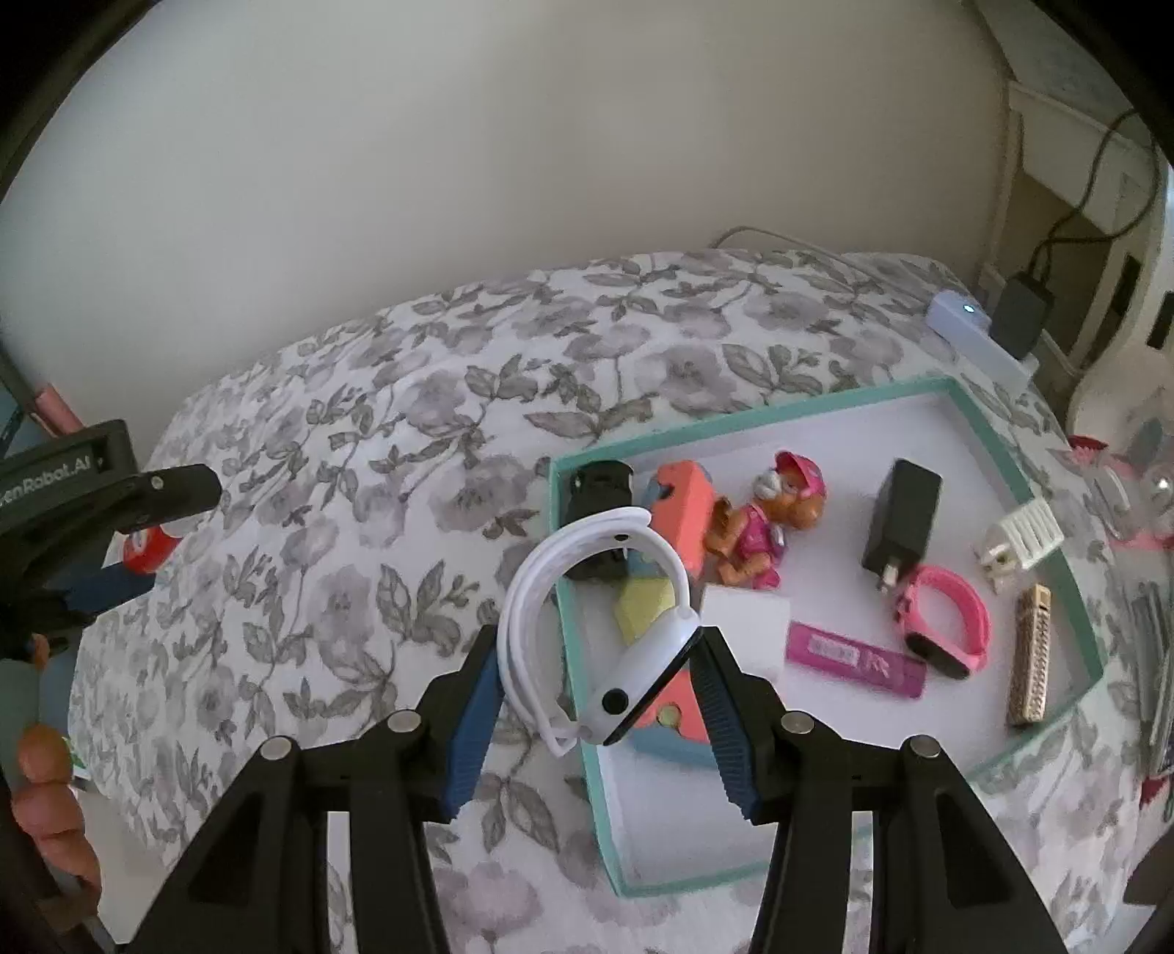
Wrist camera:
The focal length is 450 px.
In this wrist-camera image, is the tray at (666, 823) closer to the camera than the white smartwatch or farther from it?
farther
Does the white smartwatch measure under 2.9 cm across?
nope
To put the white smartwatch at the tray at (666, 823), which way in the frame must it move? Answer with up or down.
down
